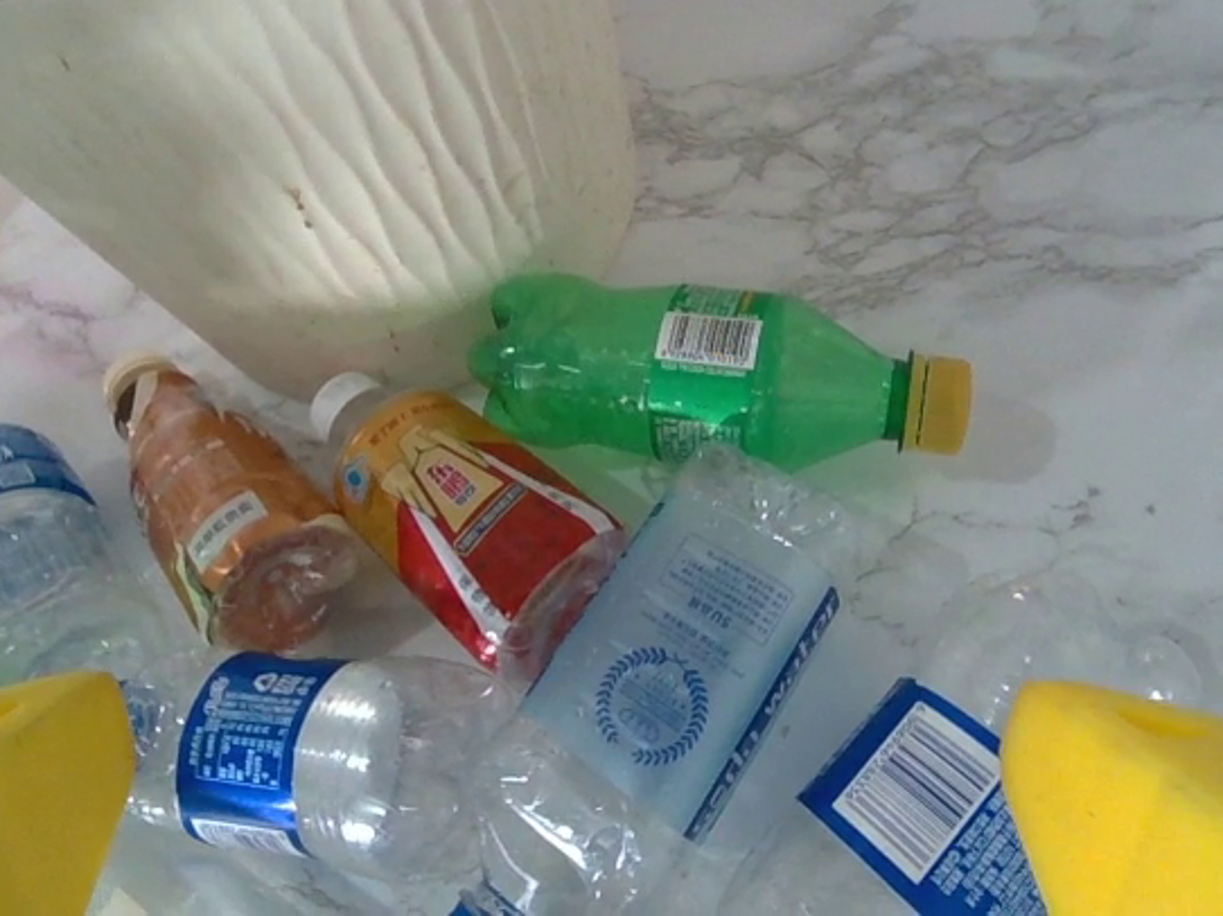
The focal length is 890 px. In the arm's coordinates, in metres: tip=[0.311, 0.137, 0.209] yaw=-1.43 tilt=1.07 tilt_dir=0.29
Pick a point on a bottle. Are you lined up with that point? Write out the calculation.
Bottle: pixel (660, 373)
Where the gripper would land if lowered straight down: (735, 883)
Error right in the image ≈ -0.007 m
Error up in the image ≈ 0.138 m
Image right, in the arm's axes = (cos(yaw), sin(yaw)) = (cos(-1.43), sin(-1.43)) = (0.140, -0.990)
Image up, in the arm's axes = (-sin(yaw), cos(yaw)) = (0.990, 0.140)
Move = error right × image right + error up × image up = -0.007 × (0.140, -0.990) + 0.138 × (0.990, 0.140) = (0.136, 0.026) m
Goal = tip + move = (0.311, 0.137) + (0.136, 0.026) = (0.447, 0.163) m
Distance to move = √(0.136² + 0.026²) = 0.138 m
Lined up (within 0.02 m)? 0.138 ≥ 0.02, so no
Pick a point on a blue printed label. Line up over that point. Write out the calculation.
Blue printed label: pixel (910, 793)
Where the gripper would land if lowered straight down: (735, 883)
Error right in the image ≈ 0.043 m
Error up in the image ≈ 0.016 m
Image right, in the arm's axes = (cos(yaw), sin(yaw)) = (cos(-1.43), sin(-1.43)) = (0.140, -0.990)
Image up, in the arm's axes = (-sin(yaw), cos(yaw)) = (0.990, 0.140)
Move = error right × image right + error up × image up = 0.043 × (0.140, -0.990) + 0.016 × (0.990, 0.140) = (0.022, -0.040) m
Goal = tip + move = (0.311, 0.137) + (0.022, -0.040) = (0.333, 0.097) m
Distance to move = √(0.022² + (-0.040)²) = 0.046 m
Lined up before the move (within 0.02 m)? 0.046 ≥ 0.02, so no
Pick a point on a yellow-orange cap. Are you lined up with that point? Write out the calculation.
Yellow-orange cap: pixel (939, 391)
Where the gripper would land if lowered straight down: (735, 883)
Error right in the image ≈ 0.075 m
Error up in the image ≈ 0.127 m
Image right, in the arm's axes = (cos(yaw), sin(yaw)) = (cos(-1.43), sin(-1.43)) = (0.140, -0.990)
Image up, in the arm's axes = (-sin(yaw), cos(yaw)) = (0.990, 0.140)
Move = error right × image right + error up × image up = 0.075 × (0.140, -0.990) + 0.127 × (0.990, 0.140) = (0.136, -0.056) m
Goal = tip + move = (0.311, 0.137) + (0.136, -0.056) = (0.447, 0.081) m
Distance to move = √(0.136² + (-0.056)²) = 0.147 m
Lined up (within 0.02 m)? 0.147 ≥ 0.02, so no
